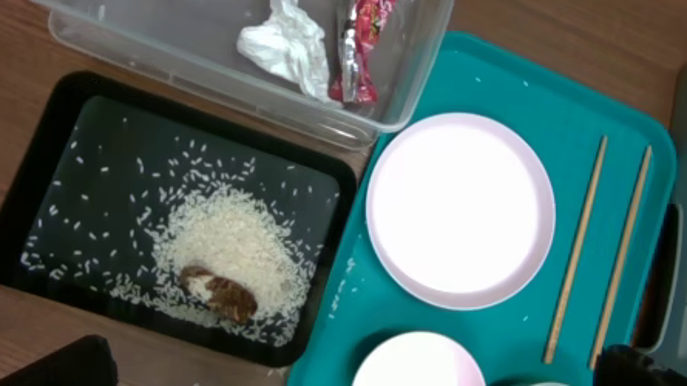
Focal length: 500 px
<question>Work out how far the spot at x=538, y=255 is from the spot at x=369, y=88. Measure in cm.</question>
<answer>about 22.6cm</answer>
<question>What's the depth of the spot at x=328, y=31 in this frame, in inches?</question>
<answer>about 19.0in</answer>
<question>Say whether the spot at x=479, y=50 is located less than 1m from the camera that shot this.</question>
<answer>yes</answer>
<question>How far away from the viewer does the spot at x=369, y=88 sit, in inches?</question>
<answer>about 17.9in</answer>
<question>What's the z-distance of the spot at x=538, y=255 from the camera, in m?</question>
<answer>about 0.478m</answer>
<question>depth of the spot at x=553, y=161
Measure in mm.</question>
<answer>about 509mm</answer>
